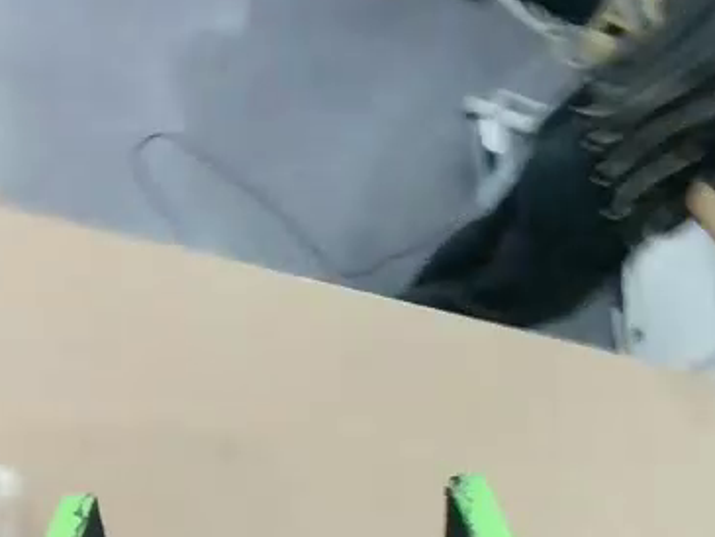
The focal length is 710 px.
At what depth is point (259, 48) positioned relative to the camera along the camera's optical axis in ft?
6.79

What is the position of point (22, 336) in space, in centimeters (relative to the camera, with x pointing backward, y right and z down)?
(-57.7, -29.6, 5.5)

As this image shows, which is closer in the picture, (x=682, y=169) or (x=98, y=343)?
(x=98, y=343)

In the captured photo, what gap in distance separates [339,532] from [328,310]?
0.22 meters

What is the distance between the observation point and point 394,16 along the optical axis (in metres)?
2.36

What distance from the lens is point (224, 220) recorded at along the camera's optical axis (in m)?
1.78

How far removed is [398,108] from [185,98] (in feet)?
2.17

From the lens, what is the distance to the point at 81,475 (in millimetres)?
548

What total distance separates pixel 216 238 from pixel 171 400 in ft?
3.85

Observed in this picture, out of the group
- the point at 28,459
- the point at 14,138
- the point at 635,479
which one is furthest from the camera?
the point at 14,138

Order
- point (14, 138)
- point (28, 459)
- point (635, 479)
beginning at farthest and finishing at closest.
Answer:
point (14, 138) → point (635, 479) → point (28, 459)

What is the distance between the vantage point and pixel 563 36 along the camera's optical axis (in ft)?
8.89

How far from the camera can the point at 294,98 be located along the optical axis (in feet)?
6.67

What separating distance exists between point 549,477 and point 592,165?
430 millimetres

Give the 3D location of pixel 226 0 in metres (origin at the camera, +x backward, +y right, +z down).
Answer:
(-2.102, -0.401, -0.847)

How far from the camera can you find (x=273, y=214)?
6.031 feet

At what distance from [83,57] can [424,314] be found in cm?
151.0

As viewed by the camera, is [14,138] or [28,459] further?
[14,138]

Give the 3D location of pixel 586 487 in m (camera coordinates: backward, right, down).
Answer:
(-0.732, 0.257, 0.237)

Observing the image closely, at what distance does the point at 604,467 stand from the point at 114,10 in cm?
183.7

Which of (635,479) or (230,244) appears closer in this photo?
(635,479)

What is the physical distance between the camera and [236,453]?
1.999 ft

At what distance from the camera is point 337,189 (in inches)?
76.85
